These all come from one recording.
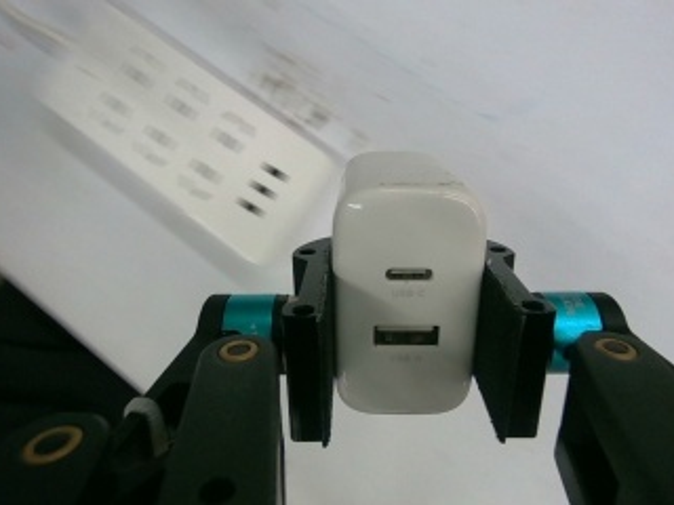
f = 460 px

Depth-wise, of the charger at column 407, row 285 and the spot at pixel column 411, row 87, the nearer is the charger at column 407, row 285.
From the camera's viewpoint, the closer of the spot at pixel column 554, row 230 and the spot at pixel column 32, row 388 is the spot at pixel column 554, row 230.
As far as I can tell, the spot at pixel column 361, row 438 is 0.308 m from the camera.
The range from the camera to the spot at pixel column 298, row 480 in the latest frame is 0.315 m.
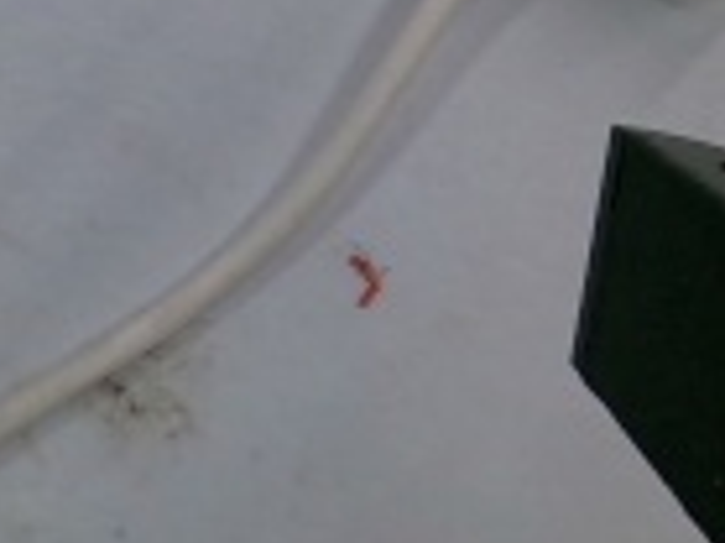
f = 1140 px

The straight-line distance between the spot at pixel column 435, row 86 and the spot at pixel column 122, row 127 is 0.065 m.
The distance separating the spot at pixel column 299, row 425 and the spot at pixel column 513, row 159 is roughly 0.071 m.
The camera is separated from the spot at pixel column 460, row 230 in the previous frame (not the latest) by 0.091 m.
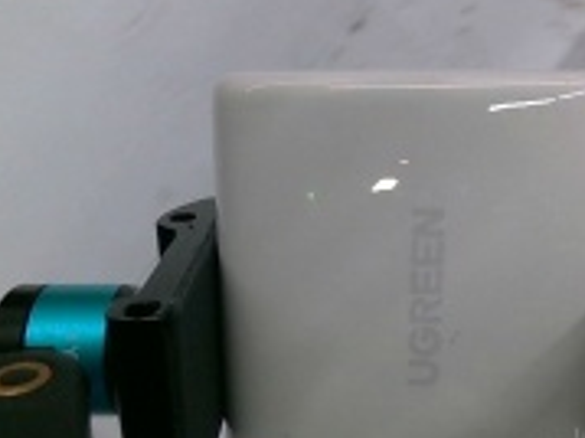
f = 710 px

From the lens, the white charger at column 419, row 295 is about 0.087 m away.
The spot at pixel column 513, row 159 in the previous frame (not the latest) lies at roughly 0.246 m from the camera.
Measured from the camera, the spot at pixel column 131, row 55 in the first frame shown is 0.320 m away.
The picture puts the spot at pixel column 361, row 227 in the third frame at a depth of 0.087 m.
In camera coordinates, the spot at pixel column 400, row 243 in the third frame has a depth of 0.086 m.
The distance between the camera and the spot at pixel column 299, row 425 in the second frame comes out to 0.247 m.
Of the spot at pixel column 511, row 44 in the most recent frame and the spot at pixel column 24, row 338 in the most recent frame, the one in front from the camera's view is the spot at pixel column 24, row 338 in the most recent frame.
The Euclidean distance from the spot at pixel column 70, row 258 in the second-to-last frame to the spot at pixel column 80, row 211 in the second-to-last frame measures 0.010 m.
